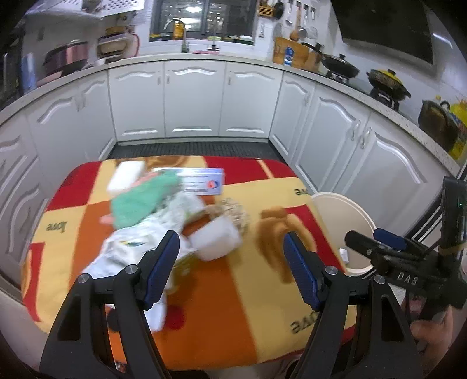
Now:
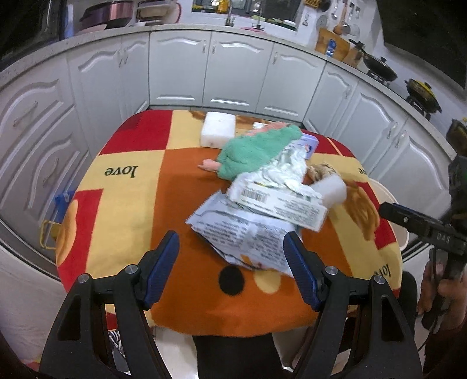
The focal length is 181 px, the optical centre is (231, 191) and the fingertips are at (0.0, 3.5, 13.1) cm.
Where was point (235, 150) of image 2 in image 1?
[114, 208]
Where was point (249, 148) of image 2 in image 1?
[125, 204]
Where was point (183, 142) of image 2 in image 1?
[100, 196]
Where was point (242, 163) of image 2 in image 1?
[121, 219]
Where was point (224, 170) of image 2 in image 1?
[115, 224]
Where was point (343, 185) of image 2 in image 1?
[232, 227]
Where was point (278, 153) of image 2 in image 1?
[158, 203]
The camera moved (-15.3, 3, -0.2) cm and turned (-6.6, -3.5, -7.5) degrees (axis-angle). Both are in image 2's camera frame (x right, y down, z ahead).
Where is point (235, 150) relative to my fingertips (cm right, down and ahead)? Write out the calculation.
In image 1: (114, 208)
Lens distortion: too large to triangulate
Depth ≈ 22.3 cm
Right of the camera = (x − centre x) × depth ÷ focal length = (235 − 231) × 22.3 ÷ 181 = 0.5 cm
Down from the camera = (y − centre y) × depth ÷ focal length = (150 − 191) × 22.3 ÷ 181 = -5.1 cm
From the fingertips = (right, down, depth) − fingertips = (0.5, -5.1, 22.3) − (0.0, 3.5, 13.1) = (0.5, -8.6, 9.2) cm
Is that point where the fingertips would close? no
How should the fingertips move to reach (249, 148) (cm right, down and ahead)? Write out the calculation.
In image 1: (125, 204)
Lens distortion: too large to triangulate
Depth ≈ 22.1 cm
Right of the camera ≈ 2.3 cm
Down from the camera ≈ -5.4 cm
From the fingertips = (right, down, depth) − fingertips = (2.3, -5.4, 22.1) − (0.0, 3.5, 13.1) = (2.3, -8.9, 9.0) cm
Is that point where the fingertips would close? no
